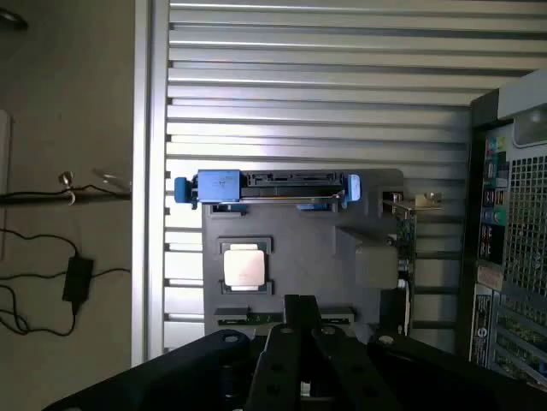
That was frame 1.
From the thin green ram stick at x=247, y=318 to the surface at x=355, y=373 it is 28 cm.
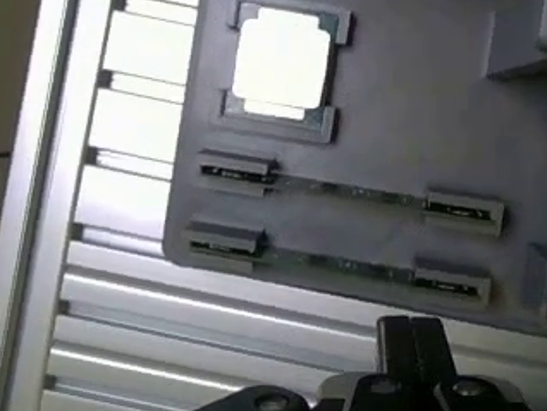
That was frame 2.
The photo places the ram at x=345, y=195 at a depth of 33 cm.
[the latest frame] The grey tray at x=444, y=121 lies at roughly 32 cm from the camera.
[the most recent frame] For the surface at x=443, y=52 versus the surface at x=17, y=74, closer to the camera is the surface at x=443, y=52.
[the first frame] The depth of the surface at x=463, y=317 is 36 cm.
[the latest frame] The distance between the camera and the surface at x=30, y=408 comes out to 38 cm.
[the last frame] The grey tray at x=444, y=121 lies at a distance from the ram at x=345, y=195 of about 6 cm.
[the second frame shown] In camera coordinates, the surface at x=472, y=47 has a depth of 31 cm.
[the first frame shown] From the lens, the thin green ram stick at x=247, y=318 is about 35 cm away.
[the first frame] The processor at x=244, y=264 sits 35 cm from the camera.
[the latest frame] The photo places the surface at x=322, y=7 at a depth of 31 cm.
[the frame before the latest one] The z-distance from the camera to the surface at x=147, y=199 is 38 cm.
